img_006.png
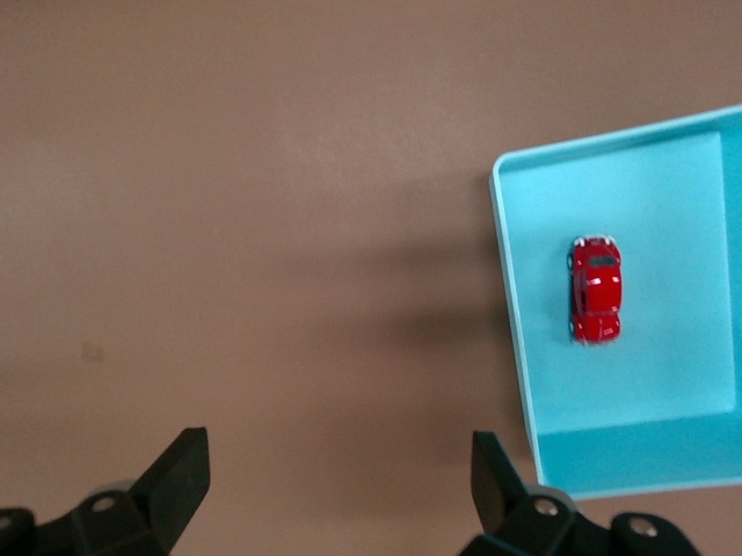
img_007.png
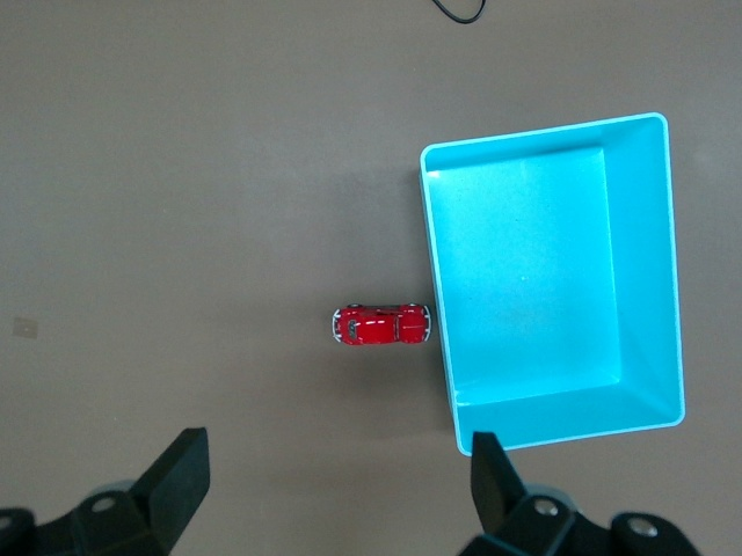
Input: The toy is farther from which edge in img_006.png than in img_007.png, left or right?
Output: left
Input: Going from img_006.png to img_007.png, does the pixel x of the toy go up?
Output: no
